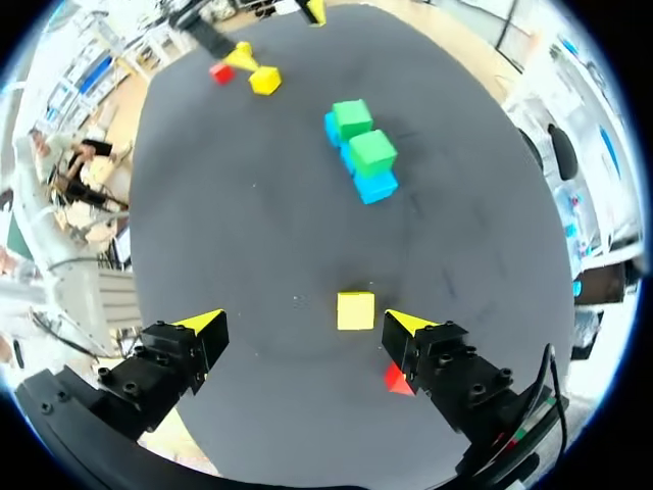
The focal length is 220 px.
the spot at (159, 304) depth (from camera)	22 cm.
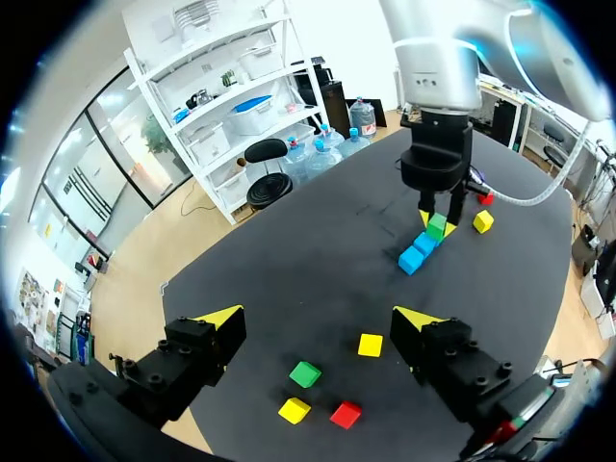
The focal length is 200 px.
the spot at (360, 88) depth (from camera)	192 cm.
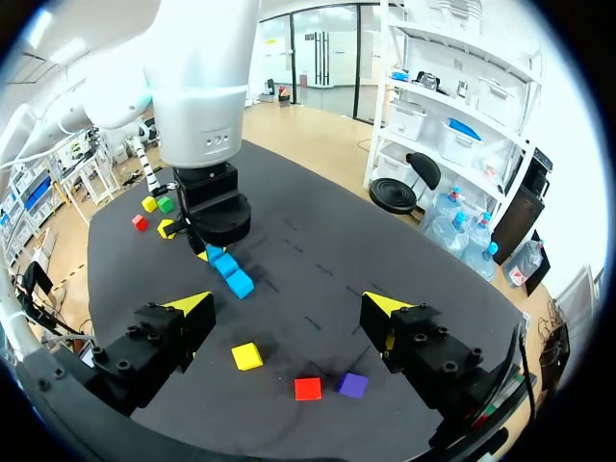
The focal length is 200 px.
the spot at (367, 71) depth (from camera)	234 cm.
